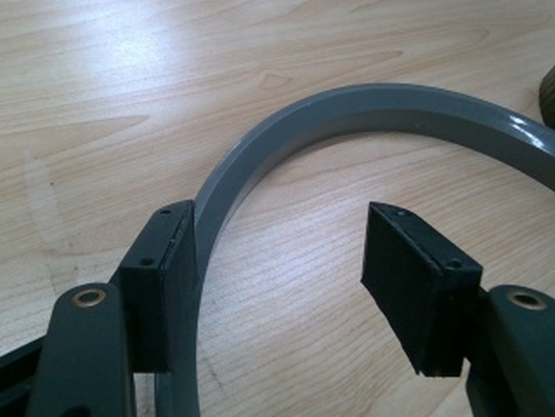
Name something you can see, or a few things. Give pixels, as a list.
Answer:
- ring (365,108)

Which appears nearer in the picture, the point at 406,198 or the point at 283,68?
the point at 406,198

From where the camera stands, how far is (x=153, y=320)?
0.231ft

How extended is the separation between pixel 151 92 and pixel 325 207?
0.326 ft

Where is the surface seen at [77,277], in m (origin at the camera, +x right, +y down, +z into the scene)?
(-0.069, 0.024, 0.125)

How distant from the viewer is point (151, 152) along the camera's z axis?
0.526ft

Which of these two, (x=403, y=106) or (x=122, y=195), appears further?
(x=403, y=106)

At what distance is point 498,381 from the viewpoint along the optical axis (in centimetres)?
6.5

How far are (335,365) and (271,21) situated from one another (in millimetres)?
201

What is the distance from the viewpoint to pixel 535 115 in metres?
0.251

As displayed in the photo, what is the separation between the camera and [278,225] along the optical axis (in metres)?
0.158

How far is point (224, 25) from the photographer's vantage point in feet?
0.729

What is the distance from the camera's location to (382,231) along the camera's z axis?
91mm

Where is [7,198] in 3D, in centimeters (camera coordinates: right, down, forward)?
(-10.1, -0.4, 13.2)

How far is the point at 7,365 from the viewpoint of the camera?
0.058 m

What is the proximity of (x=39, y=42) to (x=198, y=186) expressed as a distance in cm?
11.4

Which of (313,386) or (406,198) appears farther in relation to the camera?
(406,198)

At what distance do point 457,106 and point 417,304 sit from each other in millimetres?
162
